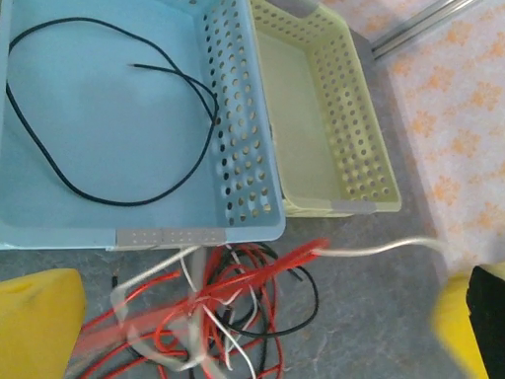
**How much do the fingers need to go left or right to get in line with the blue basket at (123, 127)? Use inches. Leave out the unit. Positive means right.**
-5.3

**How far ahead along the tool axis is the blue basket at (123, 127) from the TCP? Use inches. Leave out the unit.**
9.6

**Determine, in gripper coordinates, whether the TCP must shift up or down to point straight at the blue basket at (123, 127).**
down

